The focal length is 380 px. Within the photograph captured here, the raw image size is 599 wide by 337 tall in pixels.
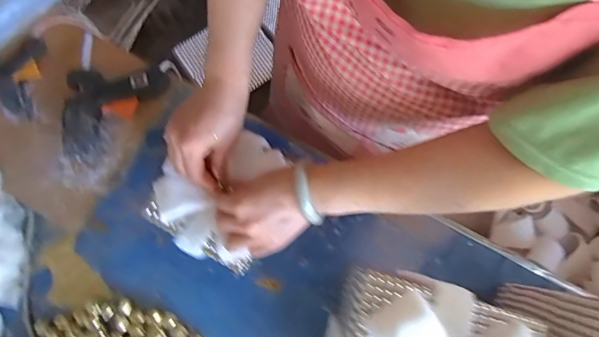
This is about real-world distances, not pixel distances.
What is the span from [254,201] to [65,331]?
464mm

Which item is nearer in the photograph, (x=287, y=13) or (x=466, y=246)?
(x=287, y=13)

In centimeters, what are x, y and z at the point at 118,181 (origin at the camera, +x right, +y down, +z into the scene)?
(-31.5, 2.1, 68.7)

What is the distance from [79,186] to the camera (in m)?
0.68

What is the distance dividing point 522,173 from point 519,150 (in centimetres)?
3.5

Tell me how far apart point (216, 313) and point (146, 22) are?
1.17 meters

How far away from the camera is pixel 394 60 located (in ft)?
1.13

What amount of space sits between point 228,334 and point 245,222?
302 mm

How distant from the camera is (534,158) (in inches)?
10.85

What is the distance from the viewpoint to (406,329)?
37.3cm

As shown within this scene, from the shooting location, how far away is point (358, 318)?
1.409ft

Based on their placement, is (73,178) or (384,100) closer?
(384,100)

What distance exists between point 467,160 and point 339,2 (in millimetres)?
179

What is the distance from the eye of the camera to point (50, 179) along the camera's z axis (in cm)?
68.4

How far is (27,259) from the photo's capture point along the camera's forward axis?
67.9 centimetres

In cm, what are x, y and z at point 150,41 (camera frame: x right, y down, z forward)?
(-56.6, -48.6, 146.8)

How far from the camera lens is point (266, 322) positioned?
63.4 centimetres

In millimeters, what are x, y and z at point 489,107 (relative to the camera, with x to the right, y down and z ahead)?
(184, -59, 360)

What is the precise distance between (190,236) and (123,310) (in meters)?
0.24

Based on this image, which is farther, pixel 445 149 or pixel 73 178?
pixel 73 178

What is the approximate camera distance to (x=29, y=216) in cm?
68.0

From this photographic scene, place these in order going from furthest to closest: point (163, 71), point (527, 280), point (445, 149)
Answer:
point (163, 71) → point (527, 280) → point (445, 149)

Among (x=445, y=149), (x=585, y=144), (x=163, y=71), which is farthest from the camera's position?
(x=163, y=71)
